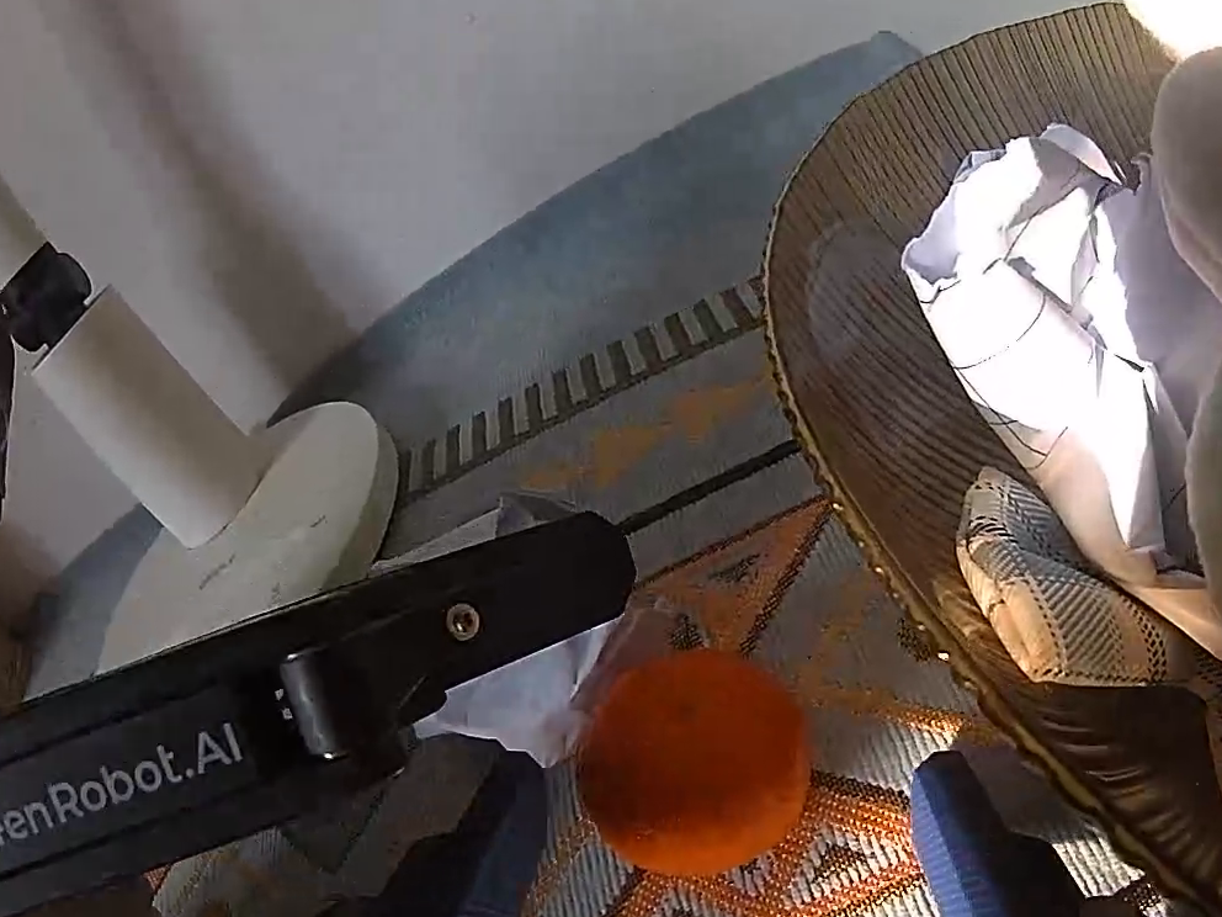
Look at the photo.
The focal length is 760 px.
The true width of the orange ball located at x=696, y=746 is 38 millimetres.
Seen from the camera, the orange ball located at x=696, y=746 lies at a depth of 116 millimetres.
